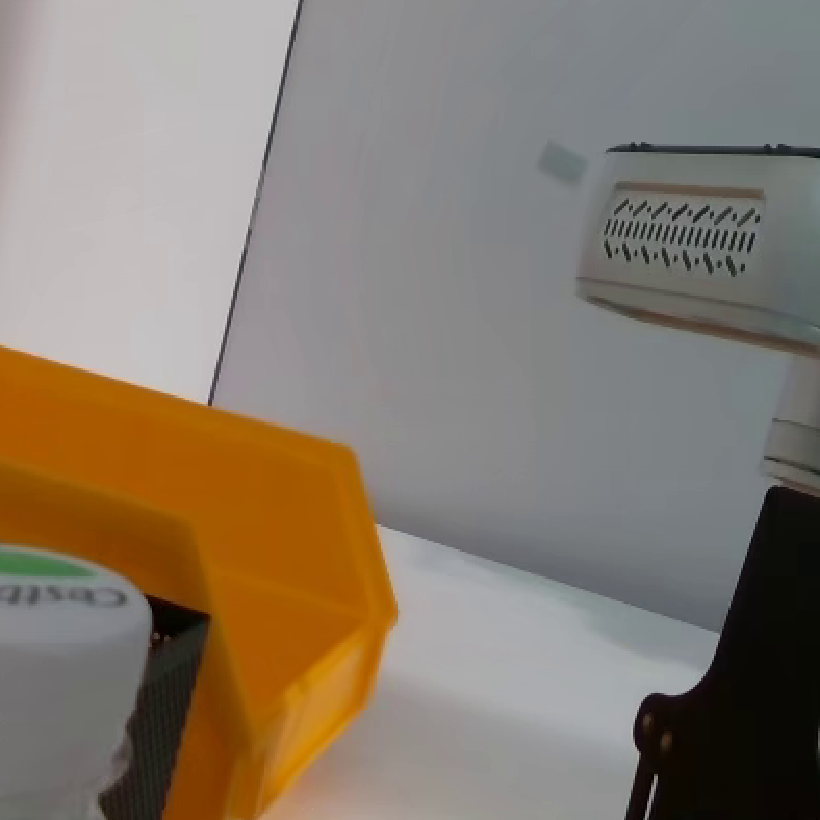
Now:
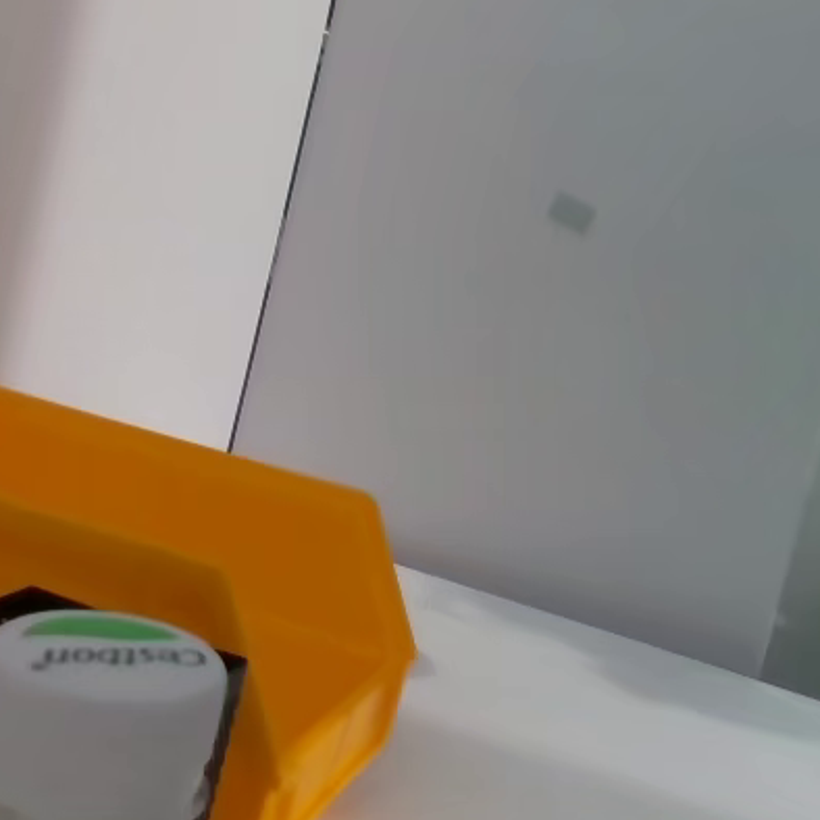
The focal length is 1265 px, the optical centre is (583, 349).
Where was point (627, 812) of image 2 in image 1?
[618, 778]
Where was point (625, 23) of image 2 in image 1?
out of view
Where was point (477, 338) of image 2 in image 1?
[465, 293]
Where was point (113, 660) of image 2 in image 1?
[12, 599]
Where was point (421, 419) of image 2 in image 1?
[407, 376]
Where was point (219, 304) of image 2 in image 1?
[197, 256]
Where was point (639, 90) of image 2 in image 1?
[634, 35]
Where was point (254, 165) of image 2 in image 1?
[233, 110]
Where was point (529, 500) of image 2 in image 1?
[519, 460]
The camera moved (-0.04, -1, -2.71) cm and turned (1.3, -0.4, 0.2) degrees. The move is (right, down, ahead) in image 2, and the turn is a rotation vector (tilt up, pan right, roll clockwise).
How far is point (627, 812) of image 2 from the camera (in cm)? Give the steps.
In image 1: (618, 778)
Lens distortion: small
With the camera's turn undone = (618, 778) rotated by (-1.3, 0.4, -0.2) degrees = (629, 810)
Shift in x = 629 - 627 = 2 px, too small to triangulate
Estimated depth: about 58.1 cm
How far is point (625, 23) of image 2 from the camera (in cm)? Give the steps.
In image 1: out of view, so can't triangulate
Estimated depth: about 84.7 cm
